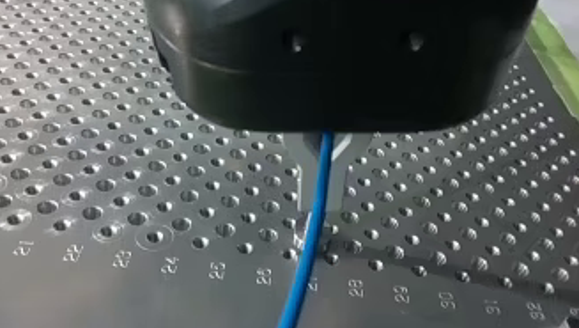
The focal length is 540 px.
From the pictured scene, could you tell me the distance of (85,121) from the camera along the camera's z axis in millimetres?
296

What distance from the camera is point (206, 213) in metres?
0.26

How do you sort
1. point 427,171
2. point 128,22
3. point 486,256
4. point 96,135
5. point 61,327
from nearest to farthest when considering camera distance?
point 61,327
point 486,256
point 96,135
point 427,171
point 128,22

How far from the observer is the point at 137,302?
0.21 metres

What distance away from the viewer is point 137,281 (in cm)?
21.6

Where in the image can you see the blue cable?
[301,289]

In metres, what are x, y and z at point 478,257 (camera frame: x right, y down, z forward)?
(0.090, 0.045, 0.259)

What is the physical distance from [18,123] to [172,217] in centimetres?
11.1

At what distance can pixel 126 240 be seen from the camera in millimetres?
232

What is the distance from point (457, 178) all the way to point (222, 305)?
163 millimetres

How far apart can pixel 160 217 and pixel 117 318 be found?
0.187ft

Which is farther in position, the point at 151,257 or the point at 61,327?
the point at 151,257

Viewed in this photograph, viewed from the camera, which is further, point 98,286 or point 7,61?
point 7,61

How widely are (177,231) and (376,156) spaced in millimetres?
128

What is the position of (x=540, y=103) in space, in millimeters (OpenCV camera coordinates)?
(185, -44, 401)

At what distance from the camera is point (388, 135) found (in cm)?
33.2

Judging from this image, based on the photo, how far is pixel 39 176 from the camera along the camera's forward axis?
10.08 inches

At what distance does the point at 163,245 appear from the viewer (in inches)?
9.18
